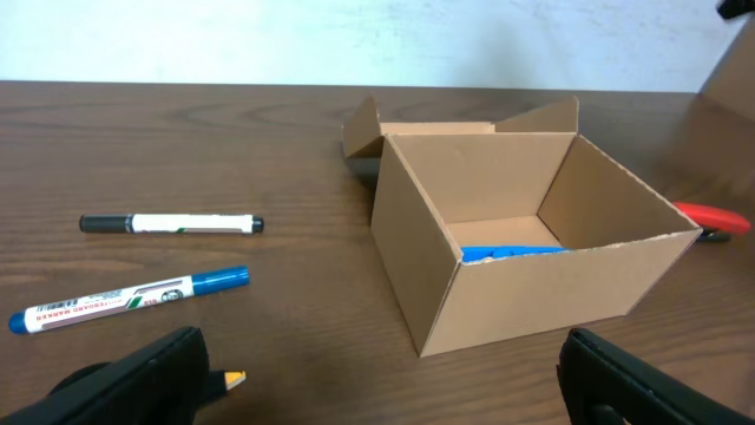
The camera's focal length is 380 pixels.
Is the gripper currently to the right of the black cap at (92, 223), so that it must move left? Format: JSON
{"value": true}
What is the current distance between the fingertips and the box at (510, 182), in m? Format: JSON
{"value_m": 0.310}
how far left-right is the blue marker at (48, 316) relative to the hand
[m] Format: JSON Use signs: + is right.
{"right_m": -0.206}
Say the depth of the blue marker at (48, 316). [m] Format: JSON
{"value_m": 0.236}
